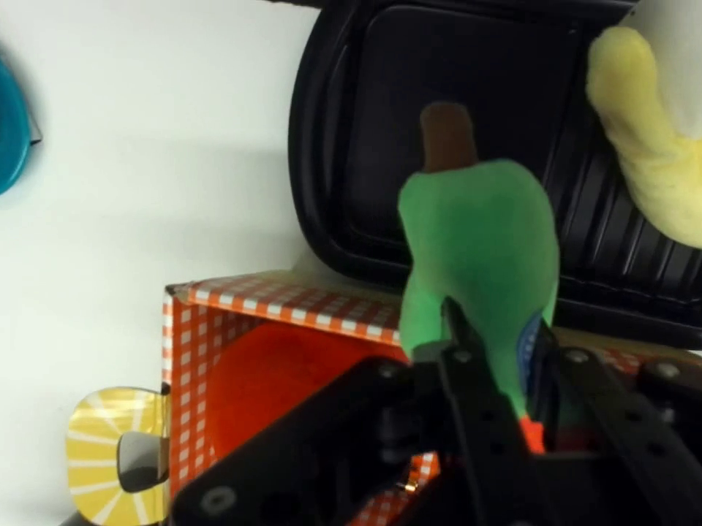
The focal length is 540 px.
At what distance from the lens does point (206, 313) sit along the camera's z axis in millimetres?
253

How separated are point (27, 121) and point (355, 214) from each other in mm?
201

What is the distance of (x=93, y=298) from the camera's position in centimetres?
36.2

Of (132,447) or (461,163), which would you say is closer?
(461,163)

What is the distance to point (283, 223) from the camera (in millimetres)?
315

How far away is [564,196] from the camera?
0.27m

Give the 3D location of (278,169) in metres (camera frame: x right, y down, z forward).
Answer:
(-0.040, -0.053, 0.306)

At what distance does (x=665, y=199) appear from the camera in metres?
0.21

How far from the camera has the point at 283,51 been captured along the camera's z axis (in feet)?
0.94

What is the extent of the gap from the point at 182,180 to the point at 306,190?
0.292 feet

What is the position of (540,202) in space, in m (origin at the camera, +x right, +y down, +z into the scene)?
(0.054, -0.017, 0.150)

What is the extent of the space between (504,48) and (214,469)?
23.5 centimetres

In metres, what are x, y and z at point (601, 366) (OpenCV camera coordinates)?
(0.058, 0.024, 0.120)

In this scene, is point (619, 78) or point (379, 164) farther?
point (379, 164)

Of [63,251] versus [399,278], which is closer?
[399,278]

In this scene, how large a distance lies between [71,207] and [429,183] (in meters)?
0.27

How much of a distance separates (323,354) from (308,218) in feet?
0.26

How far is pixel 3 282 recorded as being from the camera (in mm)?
375

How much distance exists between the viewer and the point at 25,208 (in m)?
0.35

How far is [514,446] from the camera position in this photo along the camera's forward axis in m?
0.09

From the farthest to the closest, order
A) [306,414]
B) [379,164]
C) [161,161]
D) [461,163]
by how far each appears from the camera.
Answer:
[161,161] > [379,164] > [461,163] > [306,414]

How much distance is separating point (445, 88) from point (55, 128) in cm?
23.2

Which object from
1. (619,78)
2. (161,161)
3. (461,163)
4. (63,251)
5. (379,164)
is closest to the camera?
(461,163)
